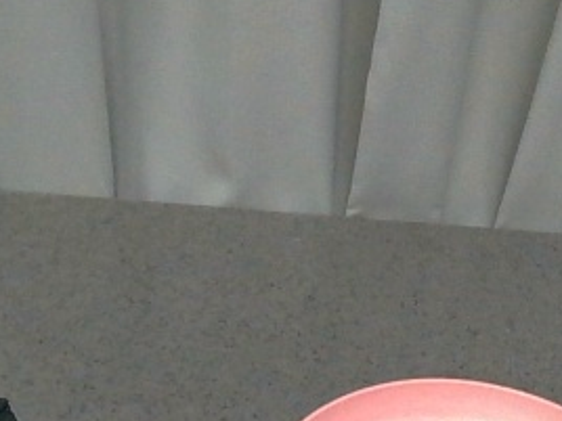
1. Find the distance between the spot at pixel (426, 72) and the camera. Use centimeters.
It's about 64.7 centimeters away.
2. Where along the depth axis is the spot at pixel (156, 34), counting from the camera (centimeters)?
Depth: 66.0 centimeters.
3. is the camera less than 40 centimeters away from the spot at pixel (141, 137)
nope
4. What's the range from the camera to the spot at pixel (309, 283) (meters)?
Somewhere near 0.620 meters.
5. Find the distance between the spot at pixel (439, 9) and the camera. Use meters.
0.622 meters.
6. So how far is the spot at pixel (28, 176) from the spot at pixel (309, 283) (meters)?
About 0.274 meters apart.
